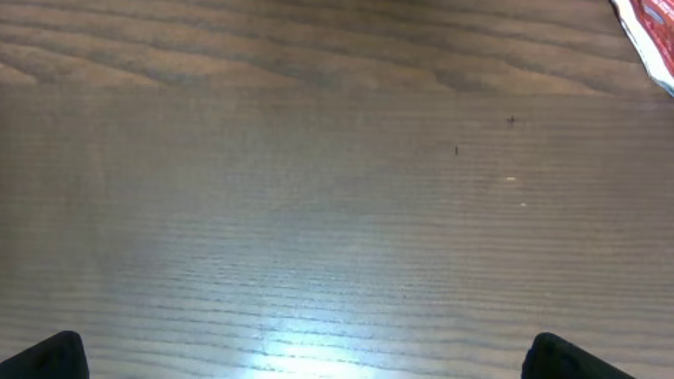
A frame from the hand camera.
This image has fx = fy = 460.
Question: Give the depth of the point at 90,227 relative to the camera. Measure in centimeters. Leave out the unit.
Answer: 26.9

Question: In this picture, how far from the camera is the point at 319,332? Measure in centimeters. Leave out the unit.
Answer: 28.5

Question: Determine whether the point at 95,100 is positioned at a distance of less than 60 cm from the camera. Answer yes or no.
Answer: Yes.

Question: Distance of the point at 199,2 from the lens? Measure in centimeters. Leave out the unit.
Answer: 26.8

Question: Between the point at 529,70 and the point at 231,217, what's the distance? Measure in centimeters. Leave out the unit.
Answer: 20.2

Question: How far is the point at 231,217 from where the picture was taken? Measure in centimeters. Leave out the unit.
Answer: 27.7

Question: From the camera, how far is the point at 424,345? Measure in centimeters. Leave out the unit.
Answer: 29.1

